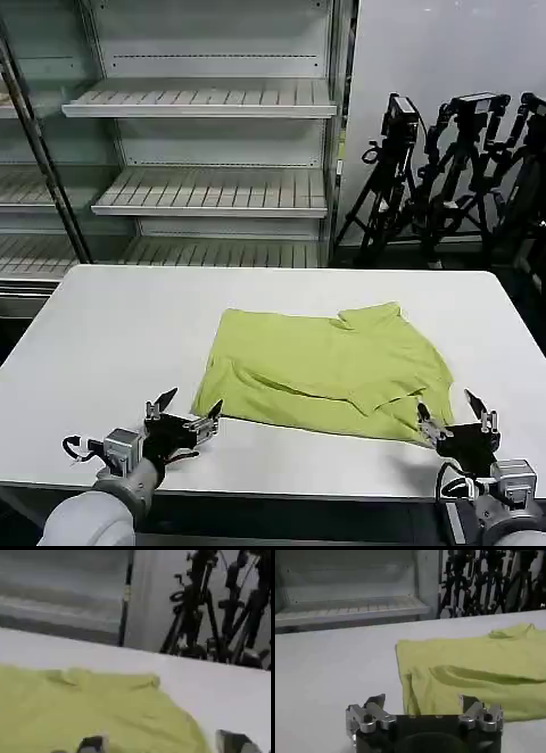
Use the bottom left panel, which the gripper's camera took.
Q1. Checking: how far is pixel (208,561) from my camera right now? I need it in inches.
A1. 41.3 in.

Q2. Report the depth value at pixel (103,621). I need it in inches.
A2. 43.7 in.

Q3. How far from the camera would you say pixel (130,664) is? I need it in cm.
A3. 60.0 cm.

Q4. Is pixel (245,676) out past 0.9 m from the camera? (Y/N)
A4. N.

